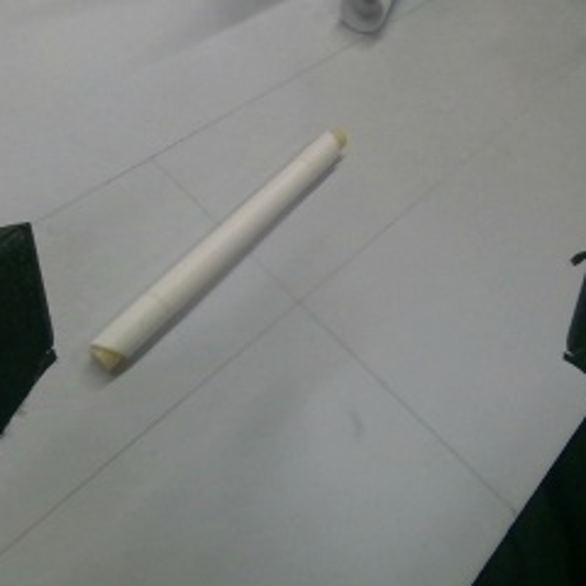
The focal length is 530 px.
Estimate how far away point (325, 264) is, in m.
0.22
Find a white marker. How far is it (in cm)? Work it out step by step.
Position in the image: (216, 252)
Edges: (207, 236), (235, 267)
Size in the image = √((235 − 207)² + (267 − 236)²) = 42 px
Actual size ≈ 1.7 cm
Depth = focal length × actual size ÷ size in the image = 530 × 1.7 ÷ 42 = 21.5 cm
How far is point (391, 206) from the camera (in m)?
0.24
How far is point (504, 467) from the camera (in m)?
0.19
